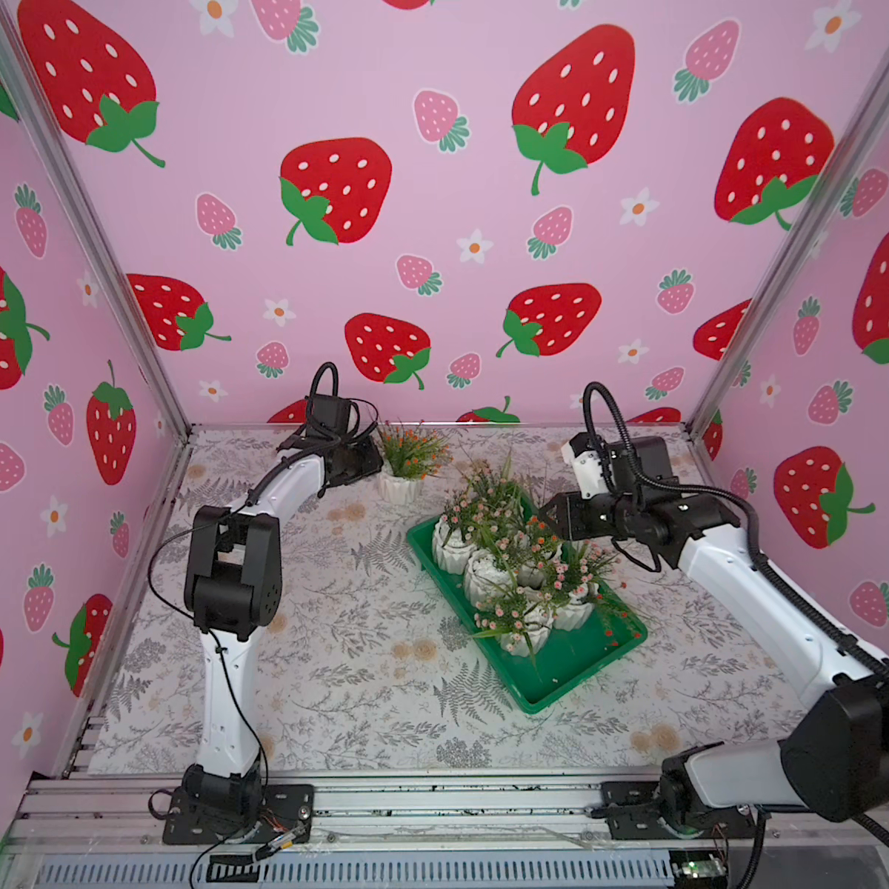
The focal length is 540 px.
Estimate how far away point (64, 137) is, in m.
0.807
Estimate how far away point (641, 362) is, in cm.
114.2
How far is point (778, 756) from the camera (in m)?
0.504
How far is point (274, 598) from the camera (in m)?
0.622
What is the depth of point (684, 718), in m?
0.836
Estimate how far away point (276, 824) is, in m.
0.739
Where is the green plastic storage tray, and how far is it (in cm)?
(572, 658), 89.4 cm
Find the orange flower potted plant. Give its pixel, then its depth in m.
(545, 541), 0.864 m
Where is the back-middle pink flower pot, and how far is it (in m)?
(490, 501), 0.929 m
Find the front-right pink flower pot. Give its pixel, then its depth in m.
(575, 613), 0.881 m
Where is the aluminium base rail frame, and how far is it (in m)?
(61, 829), 0.748 m
